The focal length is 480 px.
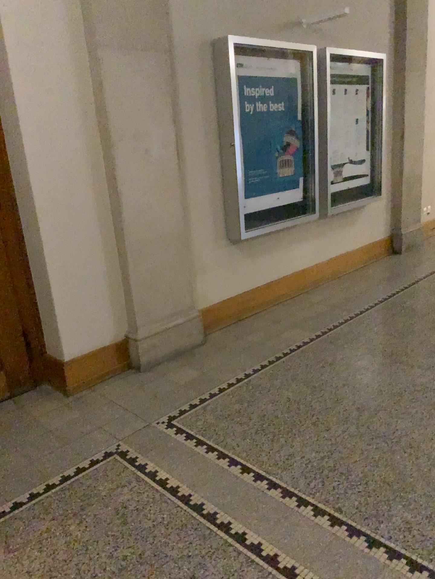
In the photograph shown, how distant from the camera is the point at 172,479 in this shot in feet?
7.25

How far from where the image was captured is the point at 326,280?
4.89 metres

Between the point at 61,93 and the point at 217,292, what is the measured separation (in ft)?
6.25

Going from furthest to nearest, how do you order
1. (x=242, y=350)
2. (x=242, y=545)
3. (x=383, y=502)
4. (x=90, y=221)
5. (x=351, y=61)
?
(x=351, y=61) > (x=242, y=350) > (x=90, y=221) > (x=383, y=502) > (x=242, y=545)

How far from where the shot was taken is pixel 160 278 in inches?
133

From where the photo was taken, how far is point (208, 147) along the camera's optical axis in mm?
3660

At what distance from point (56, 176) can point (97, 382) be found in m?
1.36

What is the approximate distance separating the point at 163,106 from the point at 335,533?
8.69ft

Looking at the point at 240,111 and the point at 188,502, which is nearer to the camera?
the point at 188,502

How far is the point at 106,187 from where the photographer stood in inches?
122

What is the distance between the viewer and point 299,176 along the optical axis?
4.37 m

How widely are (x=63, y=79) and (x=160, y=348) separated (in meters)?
1.85

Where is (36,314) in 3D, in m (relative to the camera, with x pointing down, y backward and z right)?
(0.20, -3.10, -1.17)

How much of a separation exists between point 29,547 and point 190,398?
4.06ft

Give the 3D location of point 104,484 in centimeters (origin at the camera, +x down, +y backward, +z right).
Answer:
(93, -222, -52)

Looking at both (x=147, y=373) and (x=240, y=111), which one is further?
(x=240, y=111)

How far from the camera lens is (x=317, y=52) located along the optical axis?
4234 millimetres

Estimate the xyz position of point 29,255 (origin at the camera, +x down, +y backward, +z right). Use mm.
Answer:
(-174, -3023, -1178)

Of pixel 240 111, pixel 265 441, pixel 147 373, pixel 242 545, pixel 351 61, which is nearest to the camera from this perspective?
pixel 242 545

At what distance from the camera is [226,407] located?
280 centimetres

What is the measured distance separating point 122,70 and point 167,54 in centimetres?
44

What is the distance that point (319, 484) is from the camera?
2.11 m

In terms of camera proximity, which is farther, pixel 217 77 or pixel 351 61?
pixel 351 61
